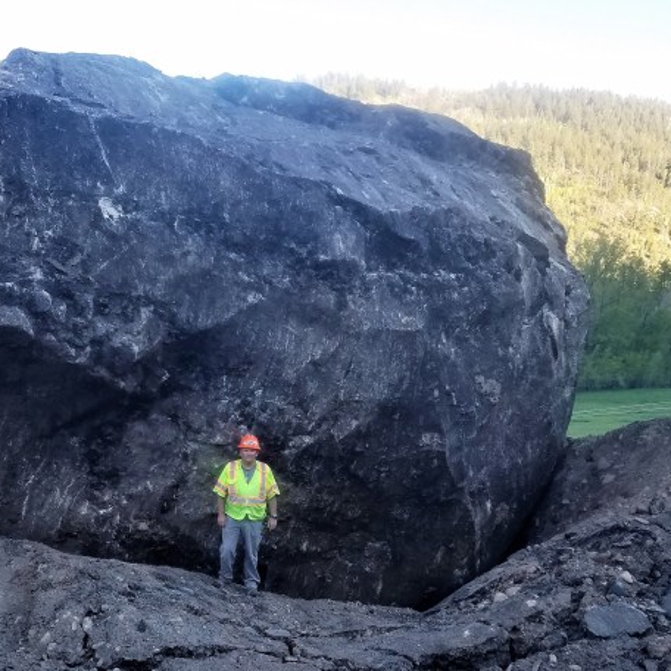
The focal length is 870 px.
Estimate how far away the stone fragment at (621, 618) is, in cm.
522.3
